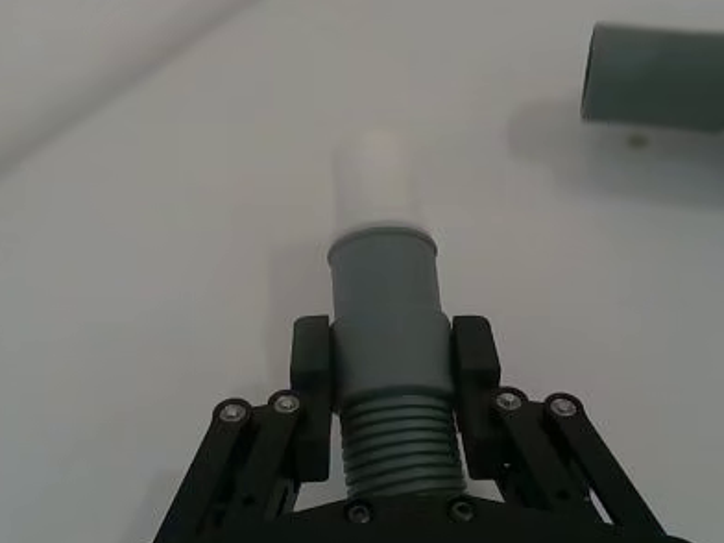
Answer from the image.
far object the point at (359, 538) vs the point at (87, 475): the point at (87, 475)
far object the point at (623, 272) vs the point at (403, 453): the point at (623, 272)
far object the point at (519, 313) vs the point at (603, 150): the point at (603, 150)
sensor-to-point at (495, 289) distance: 0.172 meters
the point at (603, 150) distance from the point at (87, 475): 0.152 meters
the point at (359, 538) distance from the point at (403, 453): 0.038 meters
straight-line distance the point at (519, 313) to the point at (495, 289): 0.008 meters
